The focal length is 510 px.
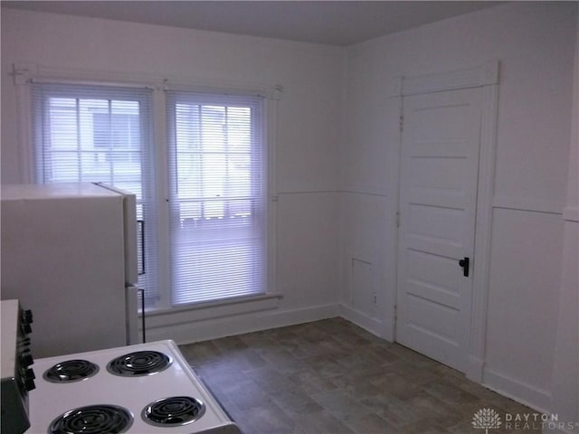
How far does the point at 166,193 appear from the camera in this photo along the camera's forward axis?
4.21 metres

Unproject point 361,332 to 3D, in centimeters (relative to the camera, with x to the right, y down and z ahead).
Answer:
(67, 108, 473)

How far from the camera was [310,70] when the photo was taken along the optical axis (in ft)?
15.5

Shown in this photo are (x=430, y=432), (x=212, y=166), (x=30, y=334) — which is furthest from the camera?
(x=212, y=166)

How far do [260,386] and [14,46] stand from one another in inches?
118

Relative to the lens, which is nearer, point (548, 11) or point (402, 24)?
point (548, 11)

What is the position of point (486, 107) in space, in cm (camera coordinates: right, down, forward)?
(136, -76, 350)

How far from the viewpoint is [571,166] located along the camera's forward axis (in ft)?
9.07

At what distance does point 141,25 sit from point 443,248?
2928 millimetres

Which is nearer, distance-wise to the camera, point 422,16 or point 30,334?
point 30,334

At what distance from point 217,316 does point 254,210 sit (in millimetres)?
1011

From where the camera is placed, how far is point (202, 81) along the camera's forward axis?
4.23 m

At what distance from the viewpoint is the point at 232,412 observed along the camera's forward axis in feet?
10.7

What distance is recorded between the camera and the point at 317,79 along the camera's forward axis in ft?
15.7

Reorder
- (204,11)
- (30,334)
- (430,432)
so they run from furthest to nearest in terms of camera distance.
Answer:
1. (204,11)
2. (430,432)
3. (30,334)

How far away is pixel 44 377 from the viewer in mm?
1730

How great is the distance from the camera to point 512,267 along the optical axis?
3398mm

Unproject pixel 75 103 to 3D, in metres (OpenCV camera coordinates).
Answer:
(-1.62, -0.86, 3.84)

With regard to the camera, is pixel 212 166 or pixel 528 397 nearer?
pixel 528 397

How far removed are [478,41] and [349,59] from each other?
150cm

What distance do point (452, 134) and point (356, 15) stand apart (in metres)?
1.12

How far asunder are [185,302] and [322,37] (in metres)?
2.60

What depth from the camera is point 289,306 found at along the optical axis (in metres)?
4.91
